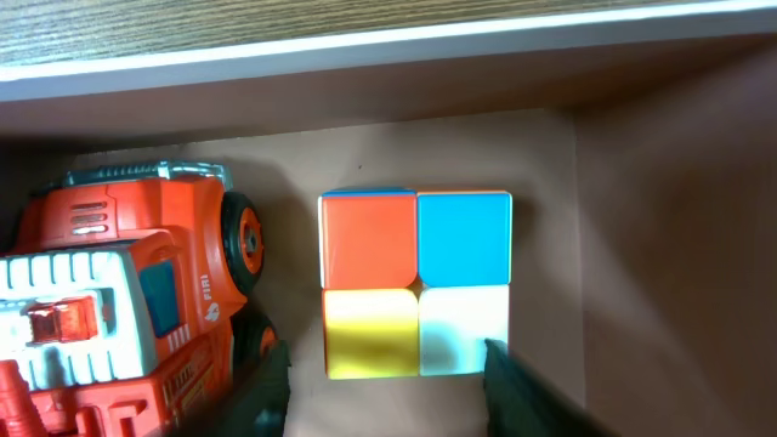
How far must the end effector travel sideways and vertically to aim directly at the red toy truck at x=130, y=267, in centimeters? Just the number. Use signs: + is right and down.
[-5.7, -2.4]
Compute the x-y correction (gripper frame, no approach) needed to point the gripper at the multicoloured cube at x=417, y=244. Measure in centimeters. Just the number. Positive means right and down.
[+0.8, -2.2]
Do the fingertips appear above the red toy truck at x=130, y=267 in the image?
no
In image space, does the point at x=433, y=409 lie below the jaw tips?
yes
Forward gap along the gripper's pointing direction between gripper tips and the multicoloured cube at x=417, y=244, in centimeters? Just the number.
1.7
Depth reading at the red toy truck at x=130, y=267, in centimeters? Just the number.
8.8
